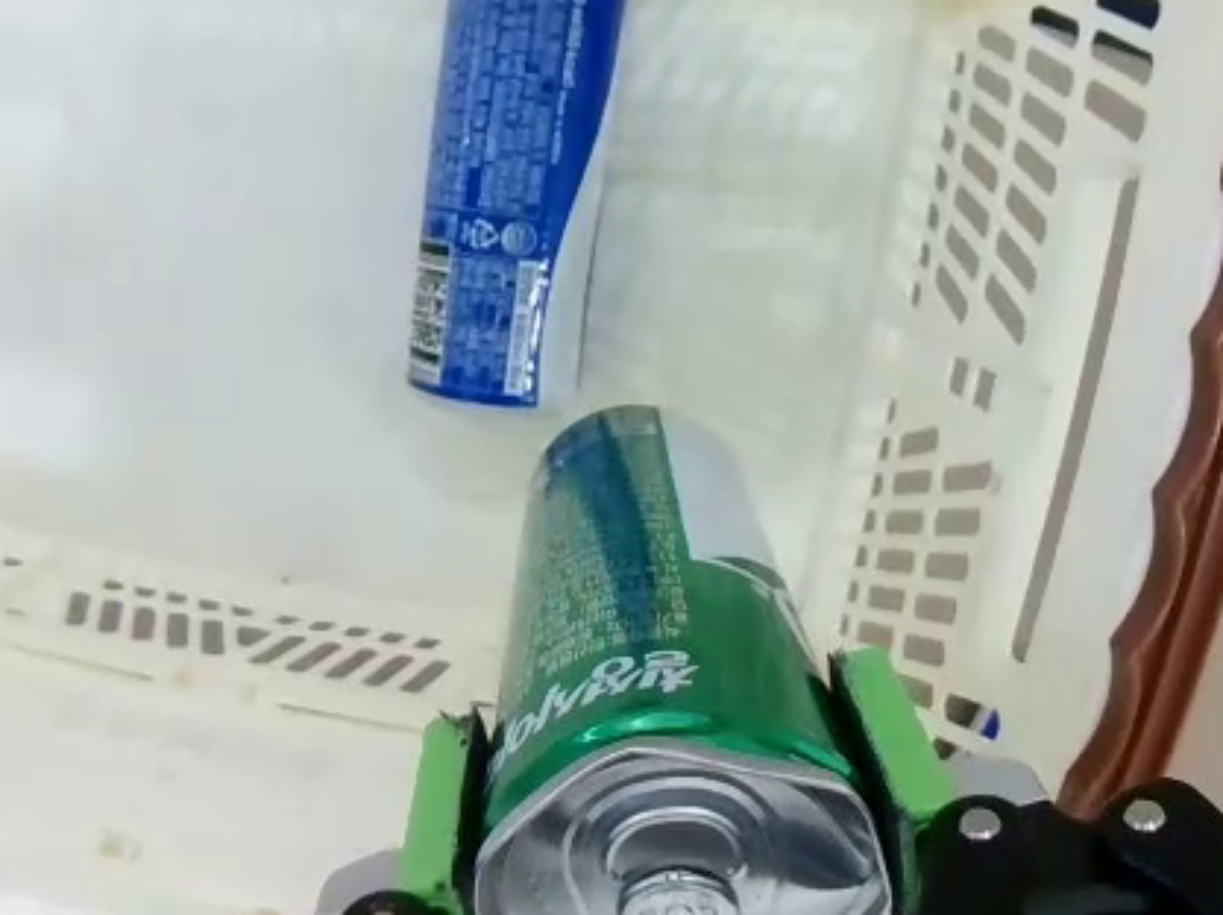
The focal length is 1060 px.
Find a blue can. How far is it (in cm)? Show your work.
Position in the image: (517, 168)
Opposite edges: (430, 165), (584, 186)
Apparent size = √((584 - 430)² + (186 - 165)²) = 155 px
Actual size ≈ 4.4 cm
Distance from the camera = focal length · actual size / apparent size = 1060 · 4.4 / 155 = 30.1 cm
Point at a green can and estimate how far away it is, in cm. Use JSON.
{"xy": [670, 702], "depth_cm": 11.0}
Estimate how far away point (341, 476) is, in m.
0.348
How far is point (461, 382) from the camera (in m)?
0.294
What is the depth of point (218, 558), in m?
0.351
